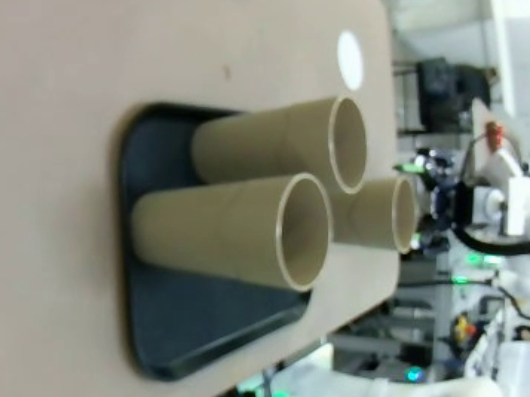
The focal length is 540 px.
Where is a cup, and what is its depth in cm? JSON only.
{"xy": [260, 231], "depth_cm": 37.2}
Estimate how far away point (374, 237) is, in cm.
57.4
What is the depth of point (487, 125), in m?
2.081
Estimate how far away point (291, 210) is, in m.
0.442
